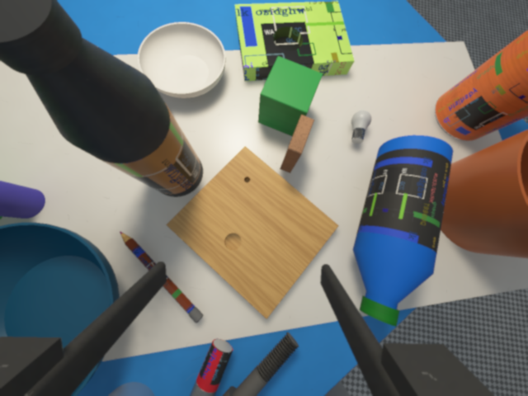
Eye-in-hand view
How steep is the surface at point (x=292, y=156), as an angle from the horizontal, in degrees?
90
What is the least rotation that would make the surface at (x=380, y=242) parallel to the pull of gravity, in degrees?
40
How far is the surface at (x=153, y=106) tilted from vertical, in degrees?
25
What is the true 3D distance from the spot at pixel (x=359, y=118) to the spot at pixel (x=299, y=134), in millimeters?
100
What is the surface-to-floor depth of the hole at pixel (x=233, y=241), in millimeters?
6
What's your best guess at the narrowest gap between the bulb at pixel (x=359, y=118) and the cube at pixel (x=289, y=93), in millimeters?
54
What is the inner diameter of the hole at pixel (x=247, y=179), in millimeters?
7
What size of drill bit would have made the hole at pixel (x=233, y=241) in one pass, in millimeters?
17
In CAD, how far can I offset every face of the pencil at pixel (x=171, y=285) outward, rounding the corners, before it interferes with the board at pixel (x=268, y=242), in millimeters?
33
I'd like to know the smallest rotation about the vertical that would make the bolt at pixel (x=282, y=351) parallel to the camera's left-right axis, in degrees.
43
